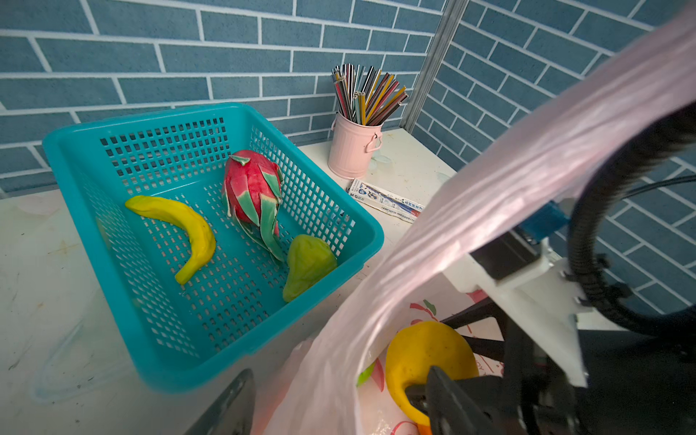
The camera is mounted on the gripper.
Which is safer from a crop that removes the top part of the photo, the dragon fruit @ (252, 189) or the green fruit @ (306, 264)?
the green fruit

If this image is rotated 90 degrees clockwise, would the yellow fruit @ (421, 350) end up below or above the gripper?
below

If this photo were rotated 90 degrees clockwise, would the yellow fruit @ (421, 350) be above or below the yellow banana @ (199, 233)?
below

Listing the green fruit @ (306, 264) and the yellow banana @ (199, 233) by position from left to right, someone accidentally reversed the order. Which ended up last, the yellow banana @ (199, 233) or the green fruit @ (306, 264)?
the yellow banana

